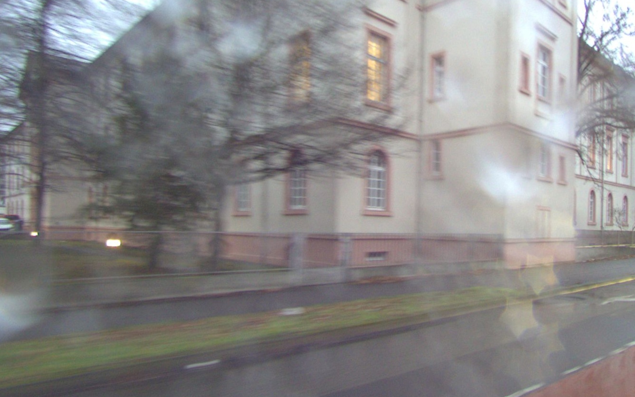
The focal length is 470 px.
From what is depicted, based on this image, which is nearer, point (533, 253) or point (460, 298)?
point (460, 298)

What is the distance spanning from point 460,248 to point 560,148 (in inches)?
227

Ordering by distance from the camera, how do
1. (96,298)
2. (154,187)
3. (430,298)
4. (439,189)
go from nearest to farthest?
(96,298) < (430,298) < (154,187) < (439,189)

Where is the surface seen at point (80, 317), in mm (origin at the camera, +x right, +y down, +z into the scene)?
(-3609, 1758, 7455)

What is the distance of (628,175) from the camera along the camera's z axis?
1412 inches

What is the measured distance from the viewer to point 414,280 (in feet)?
39.6

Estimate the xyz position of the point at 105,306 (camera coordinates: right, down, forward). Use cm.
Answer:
(-357, 176, 819)

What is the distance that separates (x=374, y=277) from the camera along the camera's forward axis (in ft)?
38.7

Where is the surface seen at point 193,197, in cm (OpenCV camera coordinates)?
(-363, -1, 1428)

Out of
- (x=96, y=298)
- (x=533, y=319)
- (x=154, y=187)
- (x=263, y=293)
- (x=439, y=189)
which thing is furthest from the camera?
(x=439, y=189)

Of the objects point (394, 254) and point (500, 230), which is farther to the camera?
point (394, 254)

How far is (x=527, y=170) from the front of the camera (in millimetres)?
16617

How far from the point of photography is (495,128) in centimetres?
1603

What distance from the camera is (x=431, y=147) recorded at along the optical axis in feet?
59.6

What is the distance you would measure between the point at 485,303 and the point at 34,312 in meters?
7.89

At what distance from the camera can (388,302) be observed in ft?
28.5

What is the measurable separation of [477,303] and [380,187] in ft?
28.9

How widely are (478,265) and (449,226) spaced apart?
3036 millimetres

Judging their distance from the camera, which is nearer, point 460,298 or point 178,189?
point 460,298

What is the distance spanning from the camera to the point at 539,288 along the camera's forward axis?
10.8 metres

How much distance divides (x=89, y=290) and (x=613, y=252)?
896 inches

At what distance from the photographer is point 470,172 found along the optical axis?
16705 millimetres

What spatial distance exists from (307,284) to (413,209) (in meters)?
8.42
